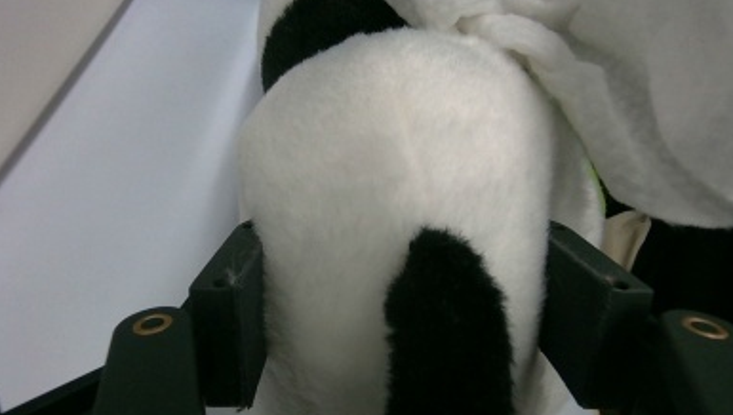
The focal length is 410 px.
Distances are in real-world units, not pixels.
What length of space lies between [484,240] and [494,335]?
18 millimetres

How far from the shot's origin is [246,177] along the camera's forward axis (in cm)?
9.5

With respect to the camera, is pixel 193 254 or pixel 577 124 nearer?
pixel 577 124

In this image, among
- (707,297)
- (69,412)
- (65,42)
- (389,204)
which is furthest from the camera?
(707,297)

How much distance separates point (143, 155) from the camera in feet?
0.764

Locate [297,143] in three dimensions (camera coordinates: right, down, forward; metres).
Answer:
(-0.015, -0.014, 0.090)

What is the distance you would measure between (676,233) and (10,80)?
1.582 ft

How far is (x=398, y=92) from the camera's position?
8.8 centimetres

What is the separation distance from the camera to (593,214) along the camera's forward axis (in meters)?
0.106

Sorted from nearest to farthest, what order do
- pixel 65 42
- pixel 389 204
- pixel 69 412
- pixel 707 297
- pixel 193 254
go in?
pixel 69 412 < pixel 389 204 < pixel 193 254 < pixel 65 42 < pixel 707 297

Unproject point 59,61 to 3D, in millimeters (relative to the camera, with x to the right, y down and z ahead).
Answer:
(-176, -84, 235)

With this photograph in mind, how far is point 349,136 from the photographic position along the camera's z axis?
3.44 inches

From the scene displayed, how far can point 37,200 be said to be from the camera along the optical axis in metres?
0.214

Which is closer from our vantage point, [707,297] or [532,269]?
[532,269]

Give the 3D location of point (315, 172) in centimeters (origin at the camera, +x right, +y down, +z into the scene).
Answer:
(-1.1, -0.7, 8.8)

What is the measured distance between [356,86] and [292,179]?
0.080ft

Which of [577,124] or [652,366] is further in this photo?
[577,124]

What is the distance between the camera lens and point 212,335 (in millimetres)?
71

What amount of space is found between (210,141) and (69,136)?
0.259 ft

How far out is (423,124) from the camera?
8.6 centimetres

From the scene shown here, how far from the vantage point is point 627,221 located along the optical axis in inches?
15.26

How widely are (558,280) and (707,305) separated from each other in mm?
286
